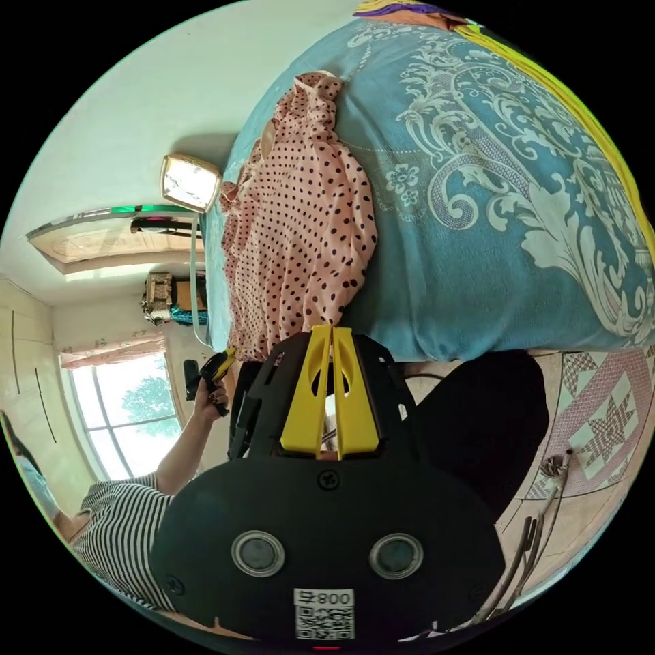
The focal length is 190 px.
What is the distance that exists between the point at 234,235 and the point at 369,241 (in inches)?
18.79

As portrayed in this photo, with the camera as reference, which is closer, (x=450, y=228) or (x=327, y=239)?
(x=450, y=228)

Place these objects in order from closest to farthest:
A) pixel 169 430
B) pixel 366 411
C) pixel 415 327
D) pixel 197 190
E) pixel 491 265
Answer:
pixel 366 411 < pixel 491 265 < pixel 415 327 < pixel 197 190 < pixel 169 430

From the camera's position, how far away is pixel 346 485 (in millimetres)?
43

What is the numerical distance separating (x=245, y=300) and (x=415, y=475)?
489 millimetres

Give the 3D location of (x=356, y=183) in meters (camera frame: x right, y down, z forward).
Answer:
(0.028, -0.157, 0.163)

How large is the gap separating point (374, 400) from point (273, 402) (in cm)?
4.0

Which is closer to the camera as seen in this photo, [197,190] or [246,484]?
[246,484]

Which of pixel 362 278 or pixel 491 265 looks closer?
pixel 491 265

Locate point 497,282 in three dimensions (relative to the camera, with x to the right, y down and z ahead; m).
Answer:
(0.115, -0.036, 0.098)

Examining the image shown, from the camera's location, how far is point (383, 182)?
15.3 cm

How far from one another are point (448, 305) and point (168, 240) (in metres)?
2.133

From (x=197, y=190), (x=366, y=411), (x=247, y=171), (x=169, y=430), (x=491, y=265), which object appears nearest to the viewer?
(x=366, y=411)

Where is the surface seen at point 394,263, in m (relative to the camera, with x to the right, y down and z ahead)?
(0.057, -0.063, 0.158)

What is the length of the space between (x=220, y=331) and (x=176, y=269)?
1919 mm

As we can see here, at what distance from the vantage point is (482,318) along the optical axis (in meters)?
0.110

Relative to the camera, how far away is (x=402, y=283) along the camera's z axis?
6.10 inches

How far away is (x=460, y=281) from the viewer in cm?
11.9

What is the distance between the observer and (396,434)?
6.1 cm

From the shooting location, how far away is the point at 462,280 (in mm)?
118

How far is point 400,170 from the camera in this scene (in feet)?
0.451

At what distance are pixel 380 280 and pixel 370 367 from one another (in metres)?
0.109

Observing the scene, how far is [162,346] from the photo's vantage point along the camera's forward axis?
7.588 ft
